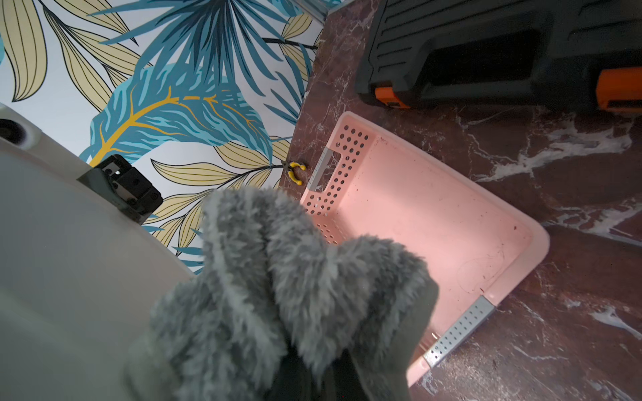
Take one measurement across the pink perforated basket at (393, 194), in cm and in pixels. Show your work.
Actual size: about 29.5 cm
Opposite edges: (321, 158), (487, 317)
Apparent size = sqrt((487 - 321)^2 + (317 - 158)^2) = 230 px
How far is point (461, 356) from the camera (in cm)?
25.5
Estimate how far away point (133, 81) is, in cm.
52.8
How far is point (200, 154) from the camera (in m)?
0.647
